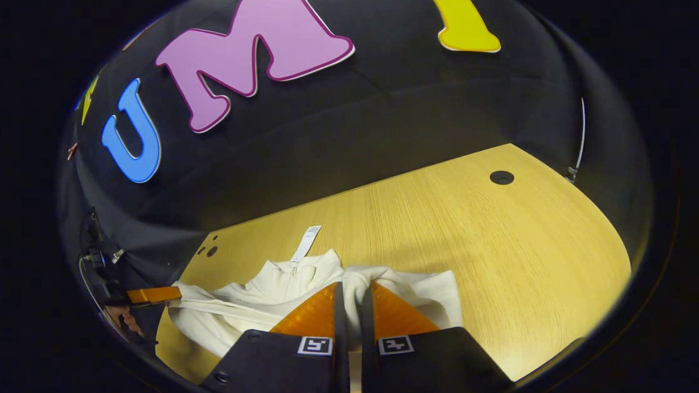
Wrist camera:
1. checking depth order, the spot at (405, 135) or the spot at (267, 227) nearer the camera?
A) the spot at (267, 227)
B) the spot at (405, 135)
B)
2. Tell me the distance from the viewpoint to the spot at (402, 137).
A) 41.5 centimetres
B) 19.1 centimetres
A)
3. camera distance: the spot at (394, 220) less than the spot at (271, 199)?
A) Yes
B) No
A)
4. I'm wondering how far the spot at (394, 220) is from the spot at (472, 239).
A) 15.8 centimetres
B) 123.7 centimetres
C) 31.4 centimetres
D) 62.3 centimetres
A)
